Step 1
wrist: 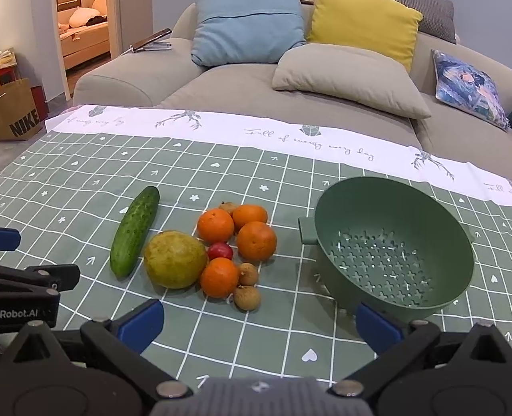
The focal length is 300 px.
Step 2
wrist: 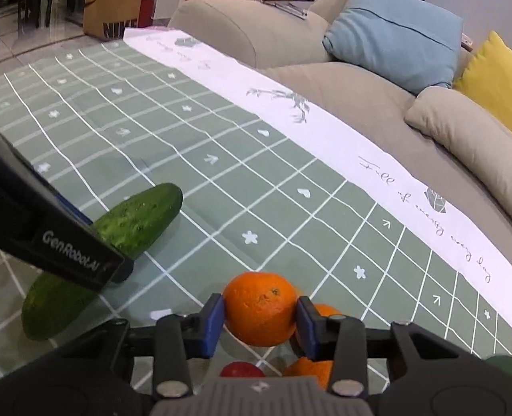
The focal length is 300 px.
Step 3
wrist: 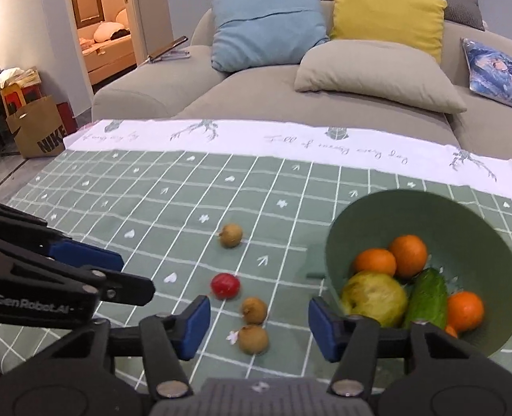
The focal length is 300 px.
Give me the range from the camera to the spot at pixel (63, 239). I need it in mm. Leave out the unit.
165

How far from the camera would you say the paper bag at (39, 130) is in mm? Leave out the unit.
1524

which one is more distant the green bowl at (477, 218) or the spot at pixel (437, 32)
spot at pixel (437, 32)

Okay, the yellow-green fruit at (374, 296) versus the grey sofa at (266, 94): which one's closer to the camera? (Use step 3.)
yellow-green fruit

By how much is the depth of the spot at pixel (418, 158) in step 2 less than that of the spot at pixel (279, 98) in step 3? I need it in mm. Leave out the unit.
234

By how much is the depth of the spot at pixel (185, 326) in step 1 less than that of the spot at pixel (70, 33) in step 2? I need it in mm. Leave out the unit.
1296

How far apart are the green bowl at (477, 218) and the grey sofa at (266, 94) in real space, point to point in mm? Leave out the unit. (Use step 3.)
624

